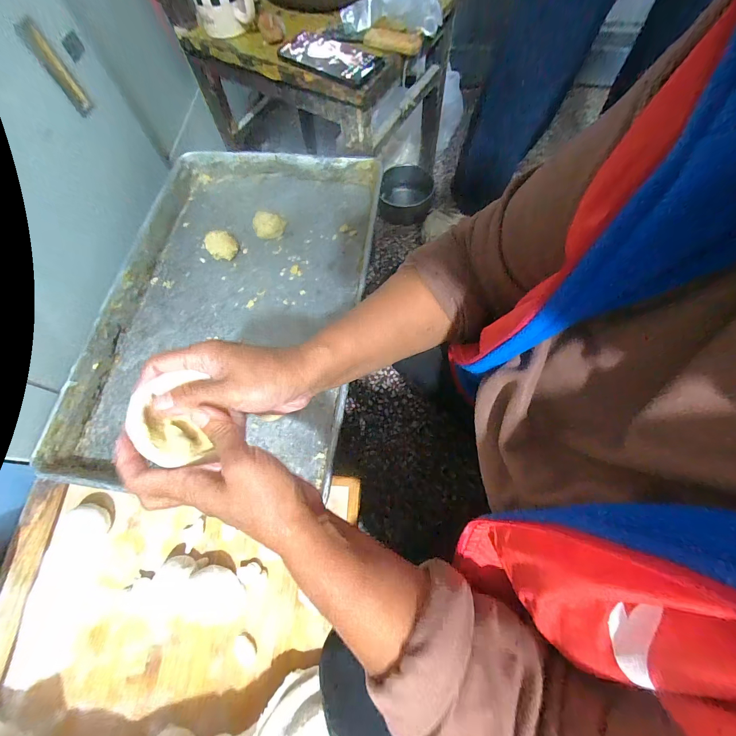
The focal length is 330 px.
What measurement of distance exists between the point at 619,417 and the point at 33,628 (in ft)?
2.151

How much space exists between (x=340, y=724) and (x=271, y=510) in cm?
18.7

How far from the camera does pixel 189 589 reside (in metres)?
0.387

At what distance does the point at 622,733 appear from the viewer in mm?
160

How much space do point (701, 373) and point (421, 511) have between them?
1.965 feet

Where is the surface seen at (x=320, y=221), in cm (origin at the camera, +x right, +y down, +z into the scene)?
(-8.6, -26.4, 59.4)

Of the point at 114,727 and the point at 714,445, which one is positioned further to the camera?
the point at 114,727

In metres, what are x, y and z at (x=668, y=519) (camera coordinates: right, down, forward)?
(0.115, 0.058, 0.125)

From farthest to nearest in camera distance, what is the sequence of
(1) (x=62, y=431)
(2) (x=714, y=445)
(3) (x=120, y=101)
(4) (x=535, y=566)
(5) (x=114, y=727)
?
(3) (x=120, y=101)
(1) (x=62, y=431)
(5) (x=114, y=727)
(4) (x=535, y=566)
(2) (x=714, y=445)

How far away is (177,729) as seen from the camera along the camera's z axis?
360 millimetres

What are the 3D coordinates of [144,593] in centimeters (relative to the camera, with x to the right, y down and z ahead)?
(-27.4, 27.6, 40.2)

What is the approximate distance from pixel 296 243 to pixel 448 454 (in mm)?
515

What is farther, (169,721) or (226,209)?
(226,209)

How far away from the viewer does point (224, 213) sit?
62.1cm

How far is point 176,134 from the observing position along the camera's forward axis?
66.7 centimetres

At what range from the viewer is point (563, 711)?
18.7cm

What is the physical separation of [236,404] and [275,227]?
1.363 ft

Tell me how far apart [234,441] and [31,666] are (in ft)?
1.499

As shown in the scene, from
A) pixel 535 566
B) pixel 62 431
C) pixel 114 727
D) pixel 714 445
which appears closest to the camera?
pixel 714 445

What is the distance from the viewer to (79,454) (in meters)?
0.464

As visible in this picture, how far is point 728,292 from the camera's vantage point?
136mm

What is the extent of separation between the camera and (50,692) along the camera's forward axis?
1.232 ft
